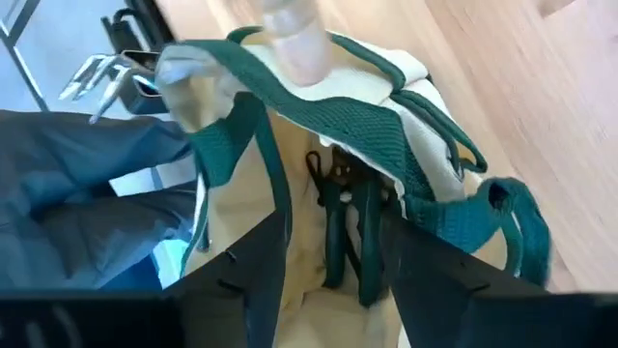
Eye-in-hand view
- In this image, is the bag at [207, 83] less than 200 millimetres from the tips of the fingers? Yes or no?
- Yes
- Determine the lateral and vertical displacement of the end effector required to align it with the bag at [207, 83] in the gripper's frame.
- 50 millimetres to the left, 45 millimetres up
